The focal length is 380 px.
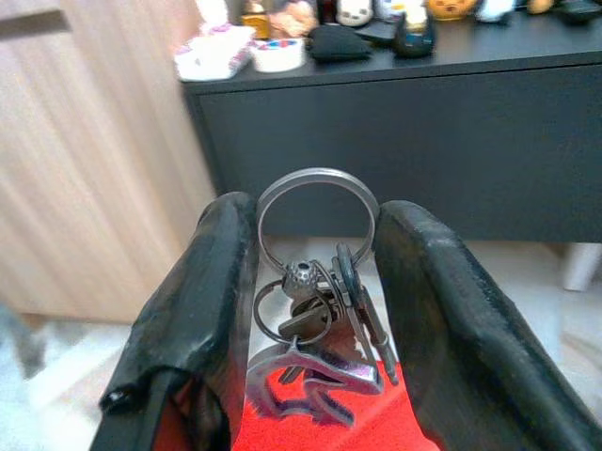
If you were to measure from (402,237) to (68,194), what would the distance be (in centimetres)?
70.8

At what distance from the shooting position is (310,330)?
0.104 m

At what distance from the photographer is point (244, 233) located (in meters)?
0.076

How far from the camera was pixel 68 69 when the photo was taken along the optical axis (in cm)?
49.6

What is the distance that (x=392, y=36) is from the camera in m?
0.675

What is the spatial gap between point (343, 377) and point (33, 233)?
0.825 meters

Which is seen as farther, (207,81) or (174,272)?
(207,81)

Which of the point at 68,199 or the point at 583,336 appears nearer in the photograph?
the point at 68,199

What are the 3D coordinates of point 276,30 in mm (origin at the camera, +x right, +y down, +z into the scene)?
(-50, -385, 778)

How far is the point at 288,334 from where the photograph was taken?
105mm

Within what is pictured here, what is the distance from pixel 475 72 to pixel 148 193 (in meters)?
0.535

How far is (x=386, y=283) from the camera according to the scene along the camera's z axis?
88mm

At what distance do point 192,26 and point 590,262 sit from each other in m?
0.942

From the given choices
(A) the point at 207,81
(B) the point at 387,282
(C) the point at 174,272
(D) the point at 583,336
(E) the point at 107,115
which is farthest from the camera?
(D) the point at 583,336

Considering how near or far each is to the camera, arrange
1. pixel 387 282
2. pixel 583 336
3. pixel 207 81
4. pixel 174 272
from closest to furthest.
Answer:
pixel 174 272, pixel 387 282, pixel 207 81, pixel 583 336

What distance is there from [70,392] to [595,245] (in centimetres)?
117.4

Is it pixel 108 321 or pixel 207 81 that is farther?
pixel 108 321

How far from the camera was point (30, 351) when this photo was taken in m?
0.959

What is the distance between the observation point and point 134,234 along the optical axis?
0.679 meters

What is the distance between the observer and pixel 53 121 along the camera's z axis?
0.556 m

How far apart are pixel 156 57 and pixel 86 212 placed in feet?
0.964

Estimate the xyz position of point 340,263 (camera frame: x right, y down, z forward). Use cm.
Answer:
(1.1, 1.2, 10.3)

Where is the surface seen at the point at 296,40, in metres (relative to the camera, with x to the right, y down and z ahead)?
(-0.007, -0.313, 0.669)
